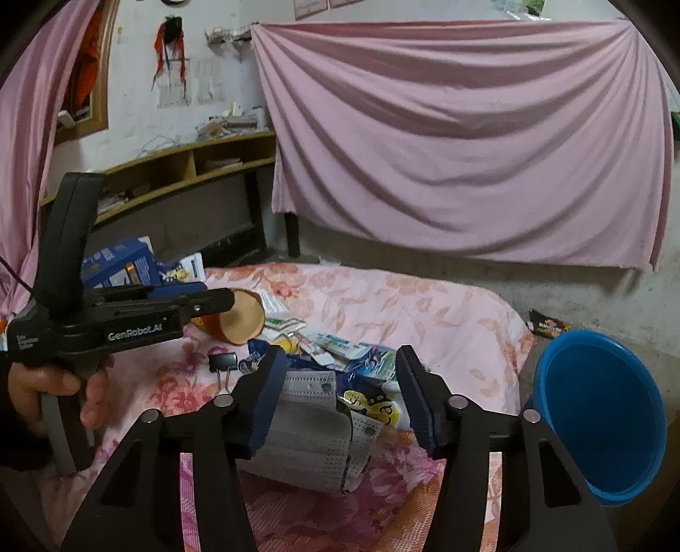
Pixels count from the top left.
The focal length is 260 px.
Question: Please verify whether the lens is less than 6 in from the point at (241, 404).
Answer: yep

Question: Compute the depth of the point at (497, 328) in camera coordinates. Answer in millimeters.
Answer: 240

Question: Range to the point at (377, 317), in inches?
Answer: 10.9

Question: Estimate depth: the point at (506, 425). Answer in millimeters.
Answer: 61

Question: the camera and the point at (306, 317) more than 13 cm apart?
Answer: yep

